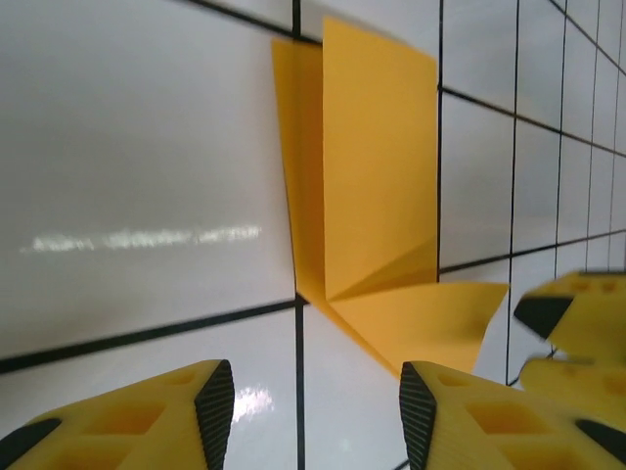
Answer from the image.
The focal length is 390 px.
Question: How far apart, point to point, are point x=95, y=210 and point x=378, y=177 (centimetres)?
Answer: ~11.1 cm.

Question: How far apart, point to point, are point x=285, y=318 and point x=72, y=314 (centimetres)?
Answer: ~7.1 cm.

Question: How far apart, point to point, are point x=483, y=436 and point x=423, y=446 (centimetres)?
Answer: ~2.2 cm.

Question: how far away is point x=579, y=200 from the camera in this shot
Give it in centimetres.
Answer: ~38.5 cm.

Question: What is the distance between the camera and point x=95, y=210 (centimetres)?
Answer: ~10.2 cm.

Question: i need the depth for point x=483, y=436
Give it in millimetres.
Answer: ~58 mm.

